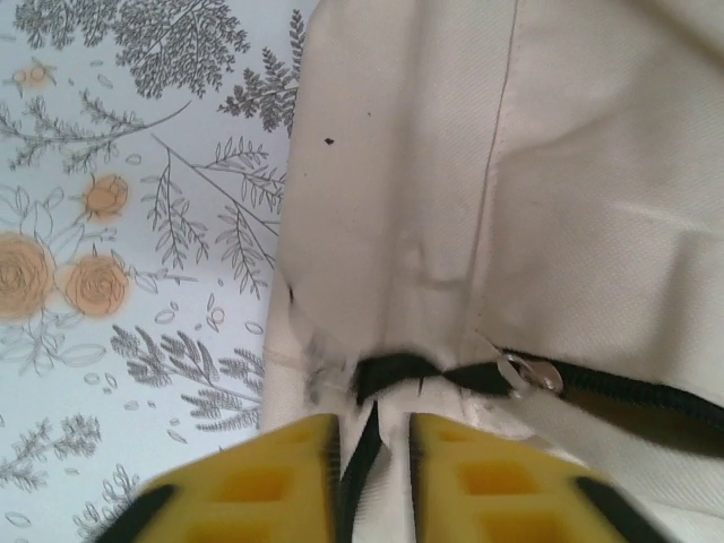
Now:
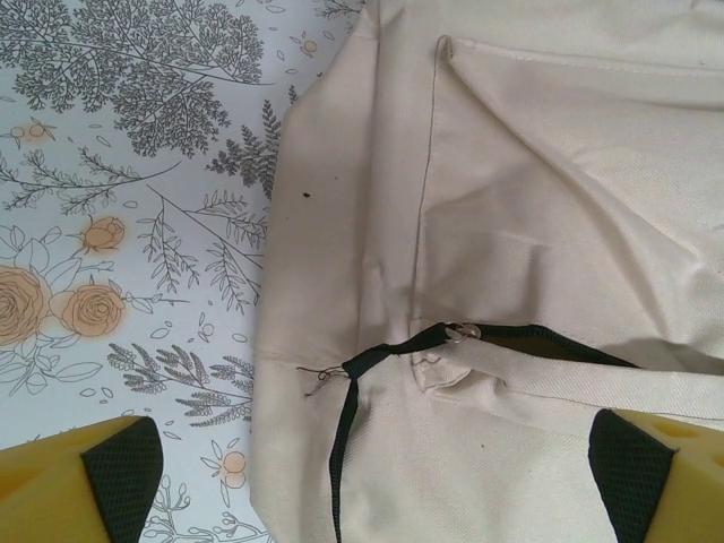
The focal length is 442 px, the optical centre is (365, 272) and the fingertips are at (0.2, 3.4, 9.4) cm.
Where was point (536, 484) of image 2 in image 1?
out of view
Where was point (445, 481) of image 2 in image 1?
out of view
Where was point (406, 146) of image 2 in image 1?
[470, 56]
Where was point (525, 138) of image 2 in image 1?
[690, 24]
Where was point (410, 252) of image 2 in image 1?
[467, 227]
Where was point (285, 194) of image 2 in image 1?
[304, 140]
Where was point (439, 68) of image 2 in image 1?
out of view
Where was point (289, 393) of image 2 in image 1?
[299, 407]
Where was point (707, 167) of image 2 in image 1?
out of view
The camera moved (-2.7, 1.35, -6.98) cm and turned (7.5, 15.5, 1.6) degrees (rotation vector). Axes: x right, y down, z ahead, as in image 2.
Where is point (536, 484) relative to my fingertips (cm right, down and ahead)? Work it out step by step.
Same point in image 1: out of view, so can't triangulate
Estimated depth ≈ 19.7 cm
Right of the camera ≈ 7.7 cm
Down from the camera ≈ 9.6 cm
From the fingertips = (right, down, depth) - fingertips = (7.7, 9.6, 19.7) - (0.2, 3.4, 9.4) = (7.5, 6.2, 10.3) cm
Between the fingers? no
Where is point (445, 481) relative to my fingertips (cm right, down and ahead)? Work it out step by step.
Same point in image 1: out of view, so can't triangulate
Estimated depth ≈ 19.7 cm
Right of the camera = (x - centre x) × depth / focal length = (445 - 365) × 19.7 / 442 = 3.6 cm
Down from the camera = (y - centre y) × depth / focal length = (481 - 272) × 19.7 / 442 = 9.3 cm
From the fingertips = (right, down, depth) - fingertips = (3.6, 9.3, 19.7) - (0.2, 3.4, 9.4) = (3.4, 5.9, 10.3) cm
Between the fingers? no
